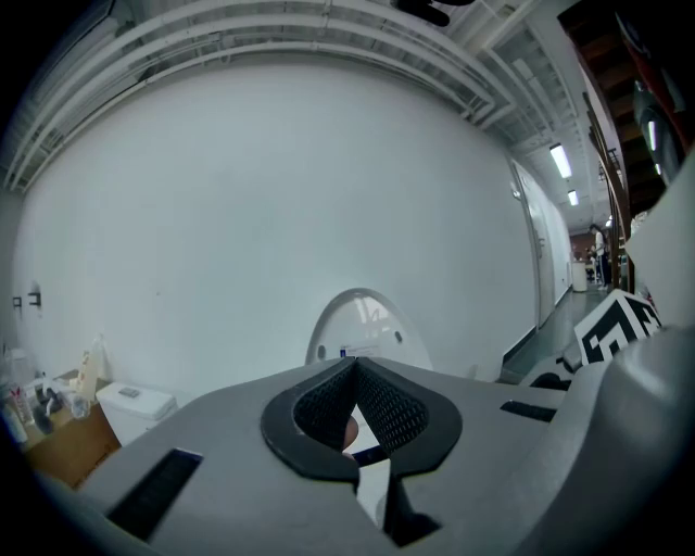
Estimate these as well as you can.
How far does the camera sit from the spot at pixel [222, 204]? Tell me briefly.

From the viewpoint of this photo, the spot at pixel [222, 204] is 48.8cm away.

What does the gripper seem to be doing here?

It seems to be working at a toilet with its lid up, though the exact task isn't clear.

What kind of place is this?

A white-walled indoor space with exposed ceiling pipes

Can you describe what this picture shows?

A wide fisheye view over a grey gripper with black textured fingers shows a raised white oval lid against a plain white wall, with a cluttered brown box on the left and a corridor on the right.

